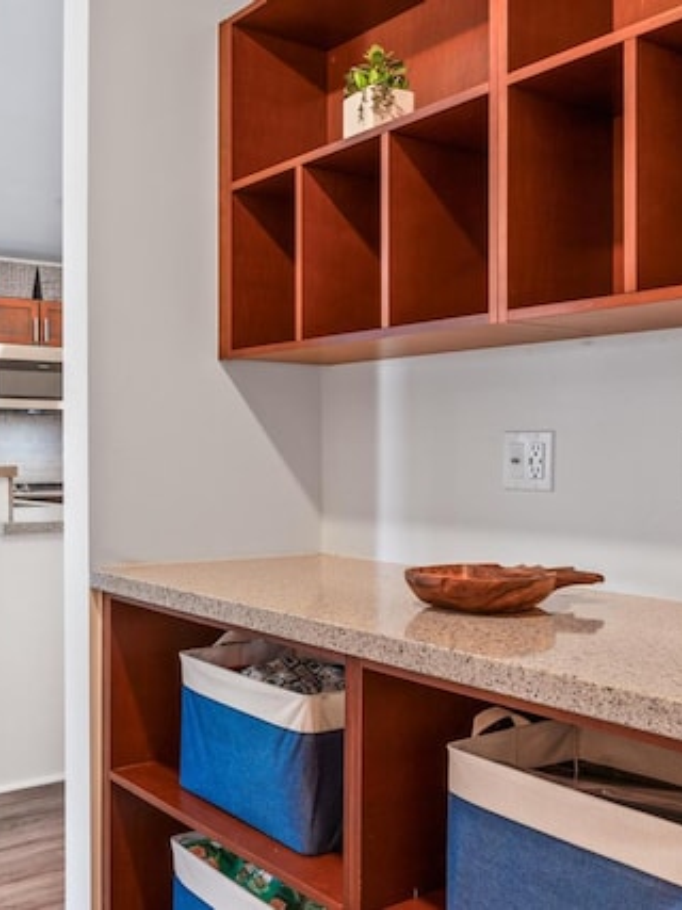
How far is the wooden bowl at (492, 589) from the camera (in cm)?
132.4
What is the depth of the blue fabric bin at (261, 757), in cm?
148.6
